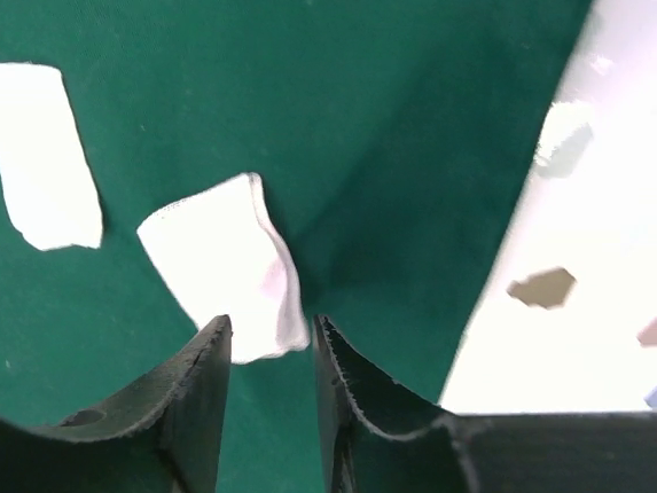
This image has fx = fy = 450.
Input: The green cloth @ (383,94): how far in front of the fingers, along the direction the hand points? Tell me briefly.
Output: Roughly 3.9 cm.
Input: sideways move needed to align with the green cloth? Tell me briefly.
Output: Maybe 3.4 cm right.
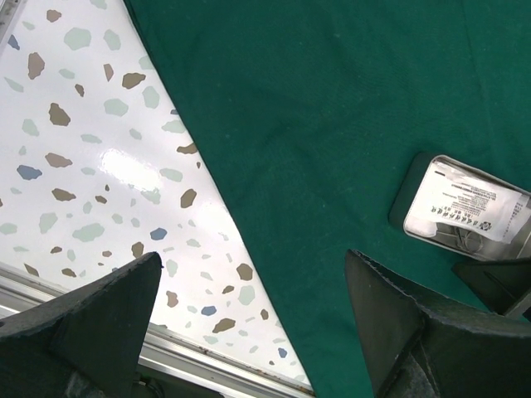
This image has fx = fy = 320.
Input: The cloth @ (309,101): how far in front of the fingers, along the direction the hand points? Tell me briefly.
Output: Roughly 19.3 cm.
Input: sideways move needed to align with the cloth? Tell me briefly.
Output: Maybe 4.6 cm right.
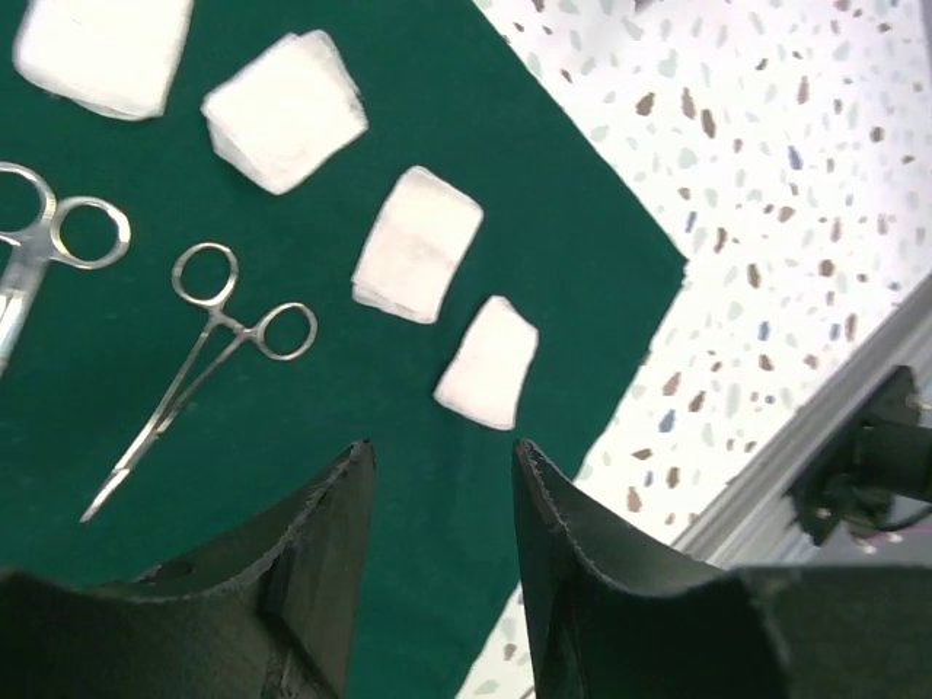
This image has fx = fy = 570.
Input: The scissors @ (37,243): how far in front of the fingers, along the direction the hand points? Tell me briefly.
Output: Roughly 9.6 cm.
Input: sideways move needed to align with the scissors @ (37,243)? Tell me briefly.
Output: Maybe 16.0 cm left.
